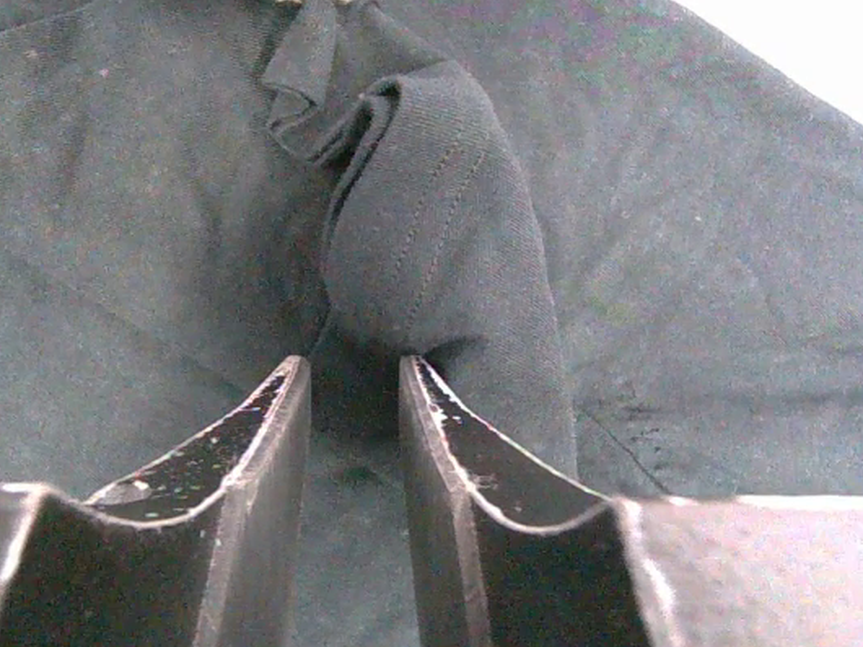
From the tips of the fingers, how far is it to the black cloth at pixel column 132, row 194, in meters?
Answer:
0.065 meters
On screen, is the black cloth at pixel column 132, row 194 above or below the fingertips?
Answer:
above
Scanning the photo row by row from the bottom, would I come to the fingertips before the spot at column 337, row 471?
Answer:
no
